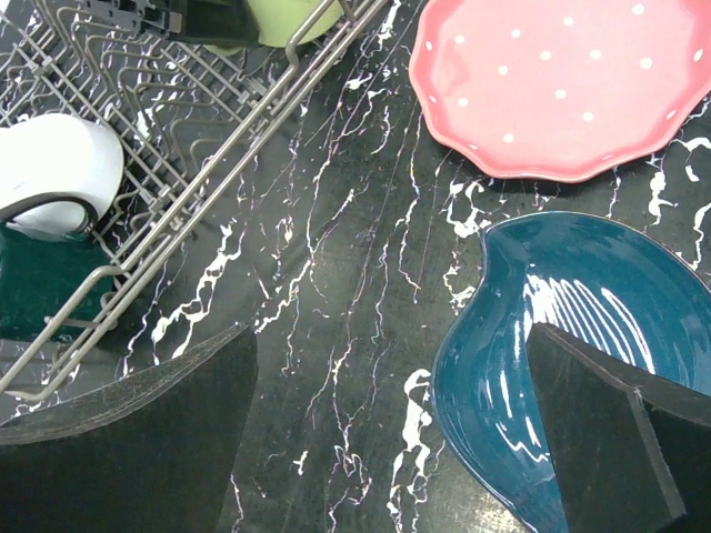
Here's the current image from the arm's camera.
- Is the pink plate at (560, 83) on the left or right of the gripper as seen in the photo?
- Right
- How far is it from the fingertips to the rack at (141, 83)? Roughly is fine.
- 41 cm
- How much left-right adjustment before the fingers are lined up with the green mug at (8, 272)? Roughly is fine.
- Left by 25 cm
